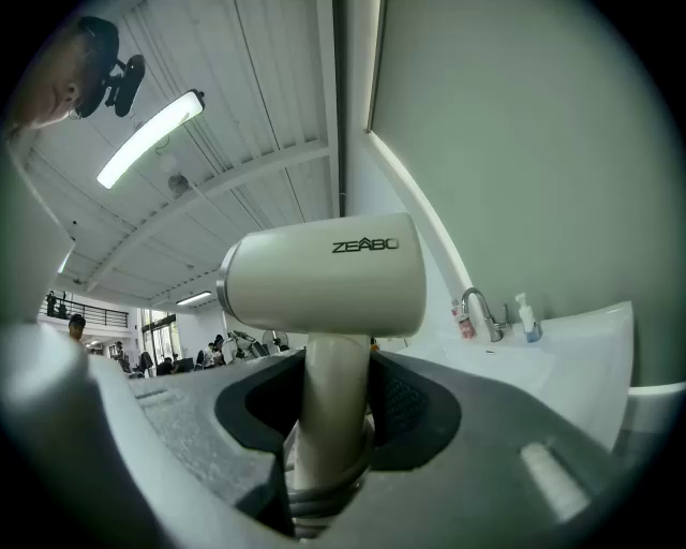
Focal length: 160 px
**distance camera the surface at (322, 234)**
Looks like 8.6 centimeters.

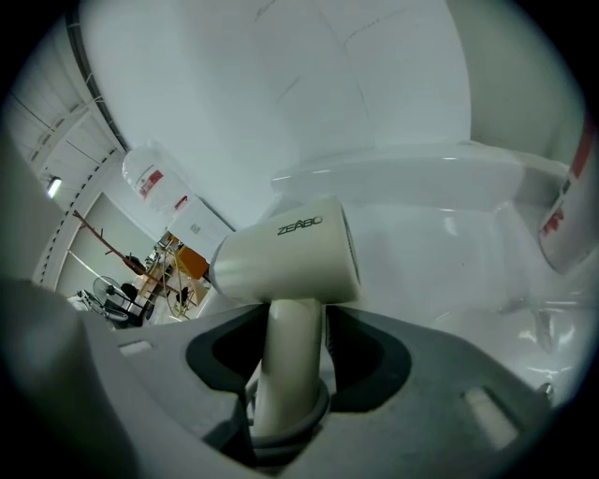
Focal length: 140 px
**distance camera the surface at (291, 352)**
Looks like 6.9 centimeters.

